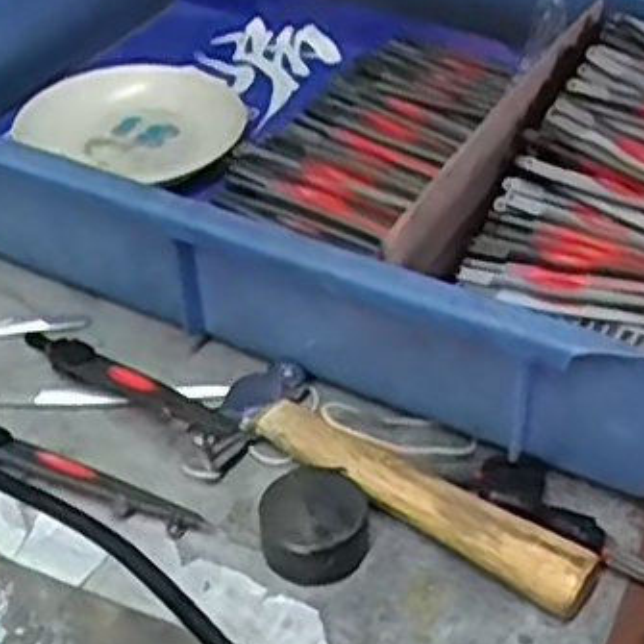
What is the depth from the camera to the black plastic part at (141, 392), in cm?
45.8
